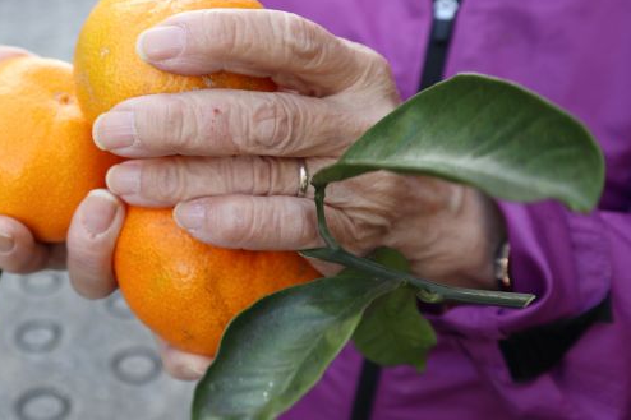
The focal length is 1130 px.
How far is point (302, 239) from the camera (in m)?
0.497
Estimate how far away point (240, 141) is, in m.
0.478
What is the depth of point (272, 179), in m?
0.502
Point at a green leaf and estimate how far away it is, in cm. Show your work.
Location: (483, 143)
Edge pixels: (319, 171), (603, 158)
Size in the image = √((603 - 319)² + (171 - 158)²) = 284 px
Physical size ≈ 9.5 cm
Depth = focal length × physical size / size in the image = 1130 × 9.5 / 284 = 37.8 cm
